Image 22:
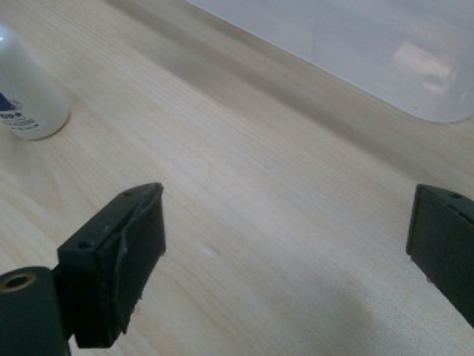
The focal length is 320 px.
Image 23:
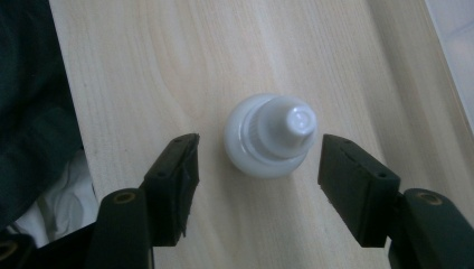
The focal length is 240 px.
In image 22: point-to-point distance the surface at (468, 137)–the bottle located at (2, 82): 9 inches
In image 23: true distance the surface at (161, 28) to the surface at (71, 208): 7 inches
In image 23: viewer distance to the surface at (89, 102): 5 inches
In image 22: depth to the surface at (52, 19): 9 inches
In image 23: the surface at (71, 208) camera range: 8 inches
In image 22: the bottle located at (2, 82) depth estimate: 6 inches
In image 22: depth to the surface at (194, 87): 8 inches
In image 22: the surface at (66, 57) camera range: 8 inches
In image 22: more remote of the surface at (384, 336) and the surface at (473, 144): the surface at (473, 144)
